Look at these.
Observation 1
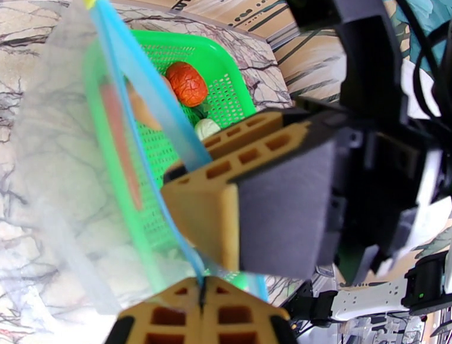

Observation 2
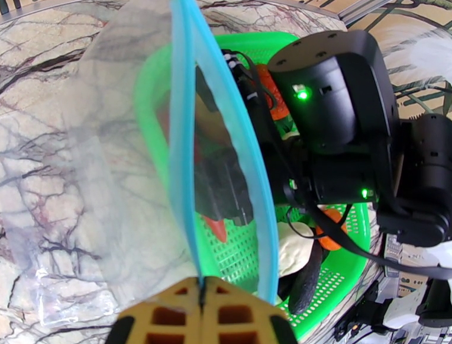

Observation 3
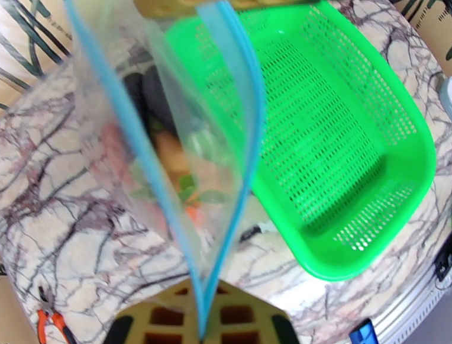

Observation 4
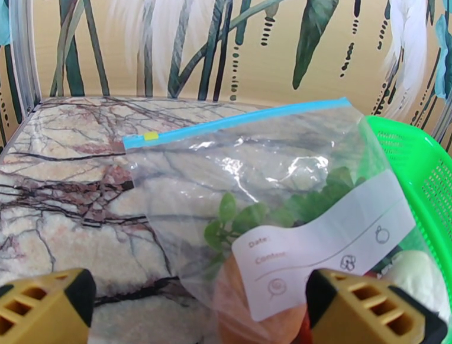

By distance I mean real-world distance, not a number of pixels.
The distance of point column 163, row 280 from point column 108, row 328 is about 2.6 inches.
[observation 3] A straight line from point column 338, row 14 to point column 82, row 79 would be 18.4 inches long.
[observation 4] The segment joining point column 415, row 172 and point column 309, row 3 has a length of 13.5 inches.
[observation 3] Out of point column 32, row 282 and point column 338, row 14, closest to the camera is point column 338, row 14.
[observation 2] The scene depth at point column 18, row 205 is 8.4 inches.
